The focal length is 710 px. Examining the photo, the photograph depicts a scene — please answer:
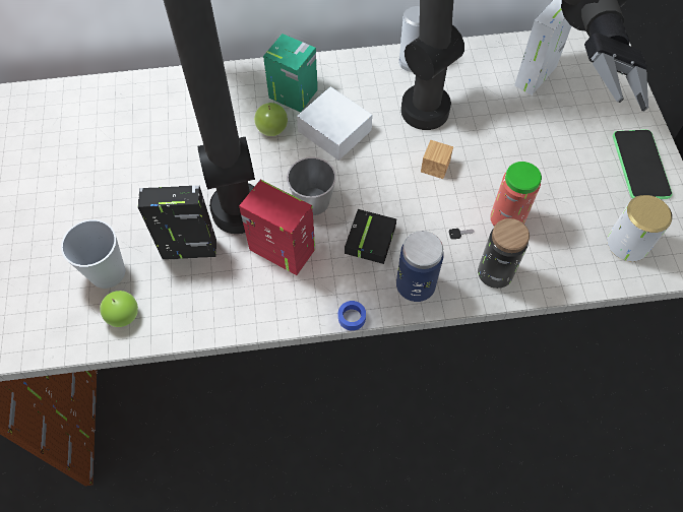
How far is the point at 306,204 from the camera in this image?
114.8cm

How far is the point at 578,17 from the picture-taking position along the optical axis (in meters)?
1.15

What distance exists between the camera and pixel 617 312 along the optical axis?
210.2cm

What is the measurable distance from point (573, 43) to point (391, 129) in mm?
460

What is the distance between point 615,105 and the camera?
143.7 centimetres

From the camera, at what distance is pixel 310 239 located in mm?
1223

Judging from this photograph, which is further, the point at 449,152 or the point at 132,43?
the point at 132,43

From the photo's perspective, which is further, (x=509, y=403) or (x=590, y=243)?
(x=509, y=403)

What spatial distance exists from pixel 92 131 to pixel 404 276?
70.3 centimetres

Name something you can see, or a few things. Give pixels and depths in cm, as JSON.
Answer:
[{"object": "jar", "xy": [503, 253], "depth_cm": 113.3}, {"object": "box", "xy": [278, 227], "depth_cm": 112.9}, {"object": "cube", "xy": [436, 158], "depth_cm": 131.8}, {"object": "cup", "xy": [91, 249], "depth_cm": 123.5}]

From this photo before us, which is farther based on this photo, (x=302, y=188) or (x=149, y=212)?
(x=302, y=188)

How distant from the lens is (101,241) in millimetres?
1228

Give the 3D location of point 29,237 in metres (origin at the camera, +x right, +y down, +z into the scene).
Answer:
(-0.569, -0.034, 1.291)

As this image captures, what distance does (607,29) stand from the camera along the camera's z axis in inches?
42.24

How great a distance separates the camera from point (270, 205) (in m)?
1.15

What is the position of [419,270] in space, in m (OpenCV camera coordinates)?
(0.123, 0.023, 1.125)

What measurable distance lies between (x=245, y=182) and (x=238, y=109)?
11.11 inches

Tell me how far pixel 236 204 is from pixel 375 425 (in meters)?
0.93
